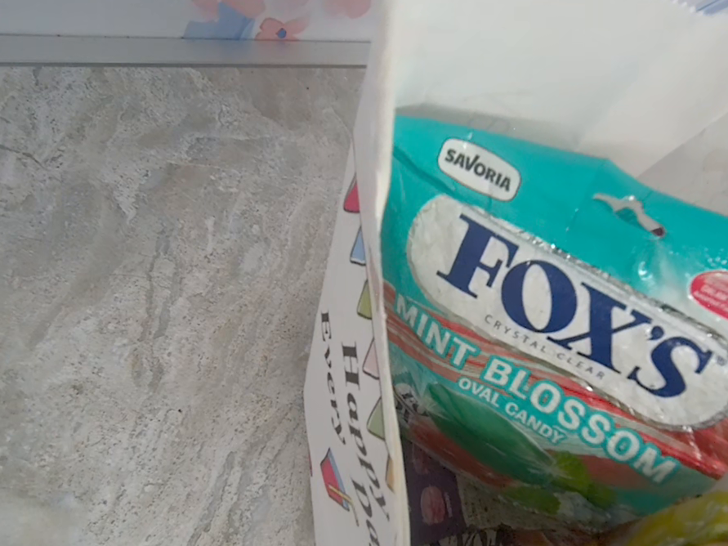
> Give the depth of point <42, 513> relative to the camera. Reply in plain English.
Looking through the camera, point <42, 513> is about 30.6 cm away.
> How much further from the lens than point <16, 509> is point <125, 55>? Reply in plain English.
Compared with point <16, 509>, point <125, 55> is farther from the lens by 12.4 cm.
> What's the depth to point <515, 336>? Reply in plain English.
The distance from the camera to point <515, 336> is 15.6 cm.
